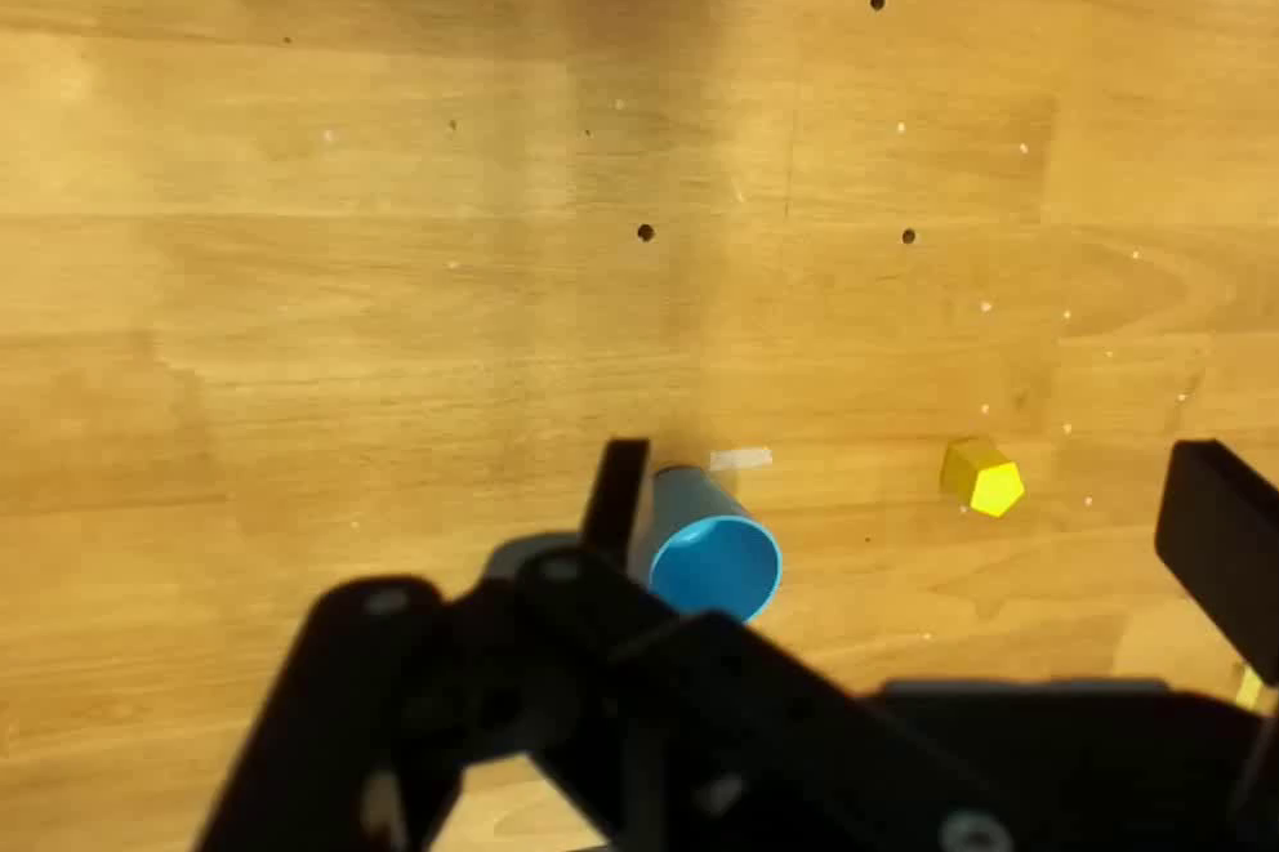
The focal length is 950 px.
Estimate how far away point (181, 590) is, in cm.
51.9
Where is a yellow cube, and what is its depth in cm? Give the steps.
Position in the image: (979, 471)
Edges: (946, 447), (1012, 505)
Size in the image = sqrt((1012 - 946)^2 + (505 - 447)^2) = 88 px
Actual size: about 5.9 cm
Depth = focal length * actual size / size in the image = 950 * 5.9 / 88 = 63.7 cm
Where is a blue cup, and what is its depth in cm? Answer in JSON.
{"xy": [716, 576], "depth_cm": 59.0}
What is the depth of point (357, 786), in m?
0.080
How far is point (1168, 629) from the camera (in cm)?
79.4
